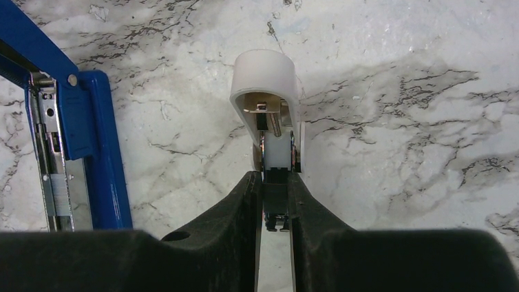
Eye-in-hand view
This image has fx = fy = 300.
1. Is the long blue stapler left or right of the gripper, and by how much?
(A) right by 10.6 cm (B) left by 10.6 cm
(B)
2. How much does the wrist need to advance for the fingertips to be even with the long blue stapler?
(A) 3.1 cm (B) 5.1 cm
(A)
